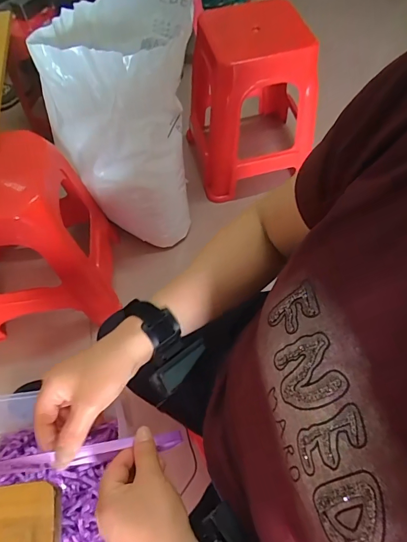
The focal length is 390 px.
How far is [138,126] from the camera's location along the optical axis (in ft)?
3.356

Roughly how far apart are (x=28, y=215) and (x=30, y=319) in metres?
0.464

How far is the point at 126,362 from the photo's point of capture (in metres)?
0.381

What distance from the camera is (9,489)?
32.3cm

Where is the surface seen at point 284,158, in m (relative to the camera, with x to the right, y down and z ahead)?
(0.273, -0.377, 1.311)

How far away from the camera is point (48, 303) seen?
1.030 meters

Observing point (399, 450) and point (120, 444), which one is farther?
point (120, 444)

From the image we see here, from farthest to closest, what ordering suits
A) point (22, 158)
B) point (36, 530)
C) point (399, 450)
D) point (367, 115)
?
point (22, 158), point (36, 530), point (367, 115), point (399, 450)

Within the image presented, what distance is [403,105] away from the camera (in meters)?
0.232

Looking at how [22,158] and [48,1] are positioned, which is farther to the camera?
[48,1]

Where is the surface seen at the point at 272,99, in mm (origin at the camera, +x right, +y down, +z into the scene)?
(281, -698, 1585)

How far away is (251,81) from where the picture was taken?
1.073 metres

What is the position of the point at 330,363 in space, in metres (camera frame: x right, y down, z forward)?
(0.078, 0.056, 0.236)

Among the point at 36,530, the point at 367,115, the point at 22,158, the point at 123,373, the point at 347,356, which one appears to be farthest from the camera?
the point at 22,158

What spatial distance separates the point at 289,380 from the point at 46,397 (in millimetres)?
241

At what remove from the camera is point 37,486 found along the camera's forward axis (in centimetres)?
32.2

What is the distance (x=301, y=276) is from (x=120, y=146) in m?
0.886

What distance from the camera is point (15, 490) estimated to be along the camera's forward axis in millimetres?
322

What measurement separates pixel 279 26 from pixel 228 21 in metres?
0.192

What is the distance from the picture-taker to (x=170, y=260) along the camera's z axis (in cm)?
138.1

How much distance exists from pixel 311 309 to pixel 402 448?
0.302 ft

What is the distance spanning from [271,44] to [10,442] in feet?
4.132
